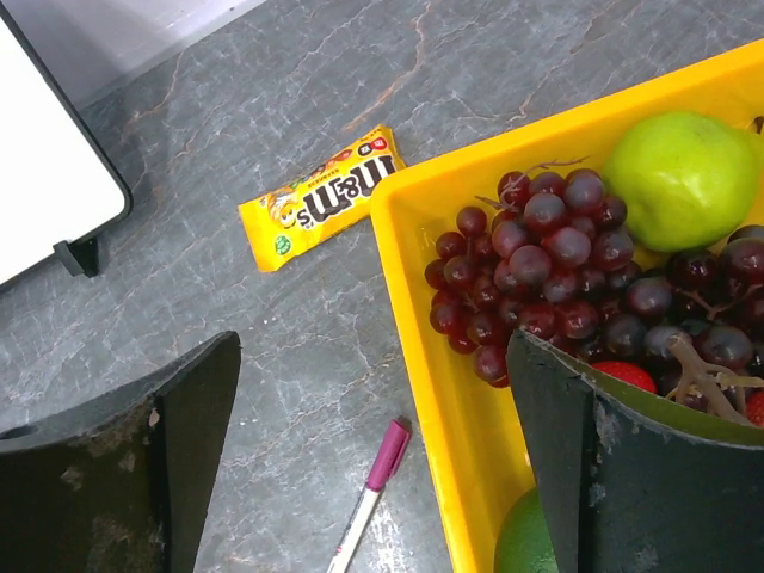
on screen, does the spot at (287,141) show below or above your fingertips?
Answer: The spot at (287,141) appears above the fingertips in the frame.
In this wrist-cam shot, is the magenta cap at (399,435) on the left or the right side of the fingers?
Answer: It's right for the magenta cap at (399,435).
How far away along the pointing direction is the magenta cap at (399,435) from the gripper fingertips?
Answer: The magenta cap at (399,435) is 0.036 m ahead.
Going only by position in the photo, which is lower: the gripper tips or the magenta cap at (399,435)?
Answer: In the photo, the magenta cap at (399,435) appears lower than the gripper tips.
